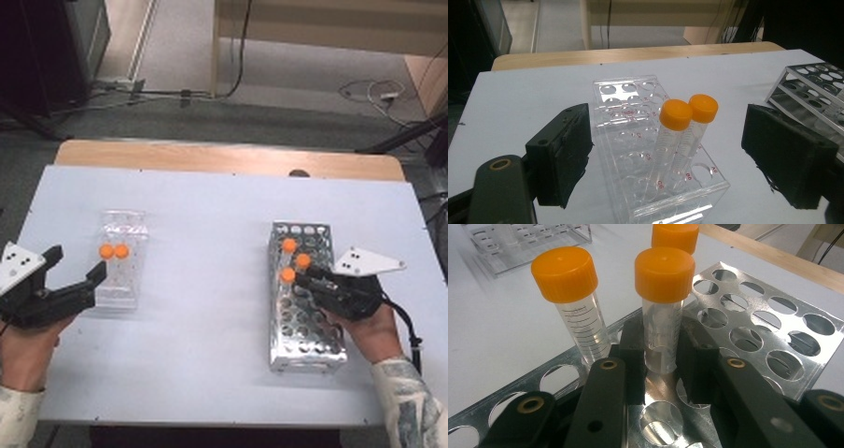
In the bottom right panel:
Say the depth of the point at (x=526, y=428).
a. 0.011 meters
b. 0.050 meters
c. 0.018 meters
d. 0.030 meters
b
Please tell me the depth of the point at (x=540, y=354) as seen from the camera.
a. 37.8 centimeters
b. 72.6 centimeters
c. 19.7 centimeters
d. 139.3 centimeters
c
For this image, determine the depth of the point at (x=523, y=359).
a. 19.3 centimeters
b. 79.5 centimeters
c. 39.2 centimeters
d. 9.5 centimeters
a
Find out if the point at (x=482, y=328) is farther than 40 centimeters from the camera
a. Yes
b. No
b
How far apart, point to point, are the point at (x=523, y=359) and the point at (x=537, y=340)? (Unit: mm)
25 millimeters
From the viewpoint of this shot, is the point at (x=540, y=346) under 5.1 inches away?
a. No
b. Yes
a
